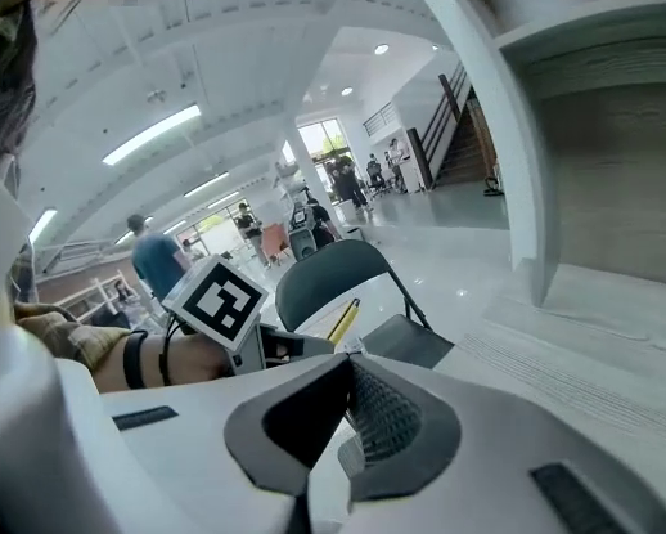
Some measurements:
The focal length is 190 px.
Query: Distance of the point at (264, 131) from the lens? Give it in centimetres. Answer in JSON.
Result: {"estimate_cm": 318}
Query: what depth is the point at (270, 256) at
Give it in centimetres. Answer in JSON.
Result: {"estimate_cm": 389}
Query: Does the point at (426, 84) fall at a range of less than 100 centimeters from the camera? Answer in JSON.
Result: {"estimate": false}
Query: Need depth of the point at (189, 229) from the camera. Give it in centimetres. Answer in JSON.
Result: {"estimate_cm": 421}
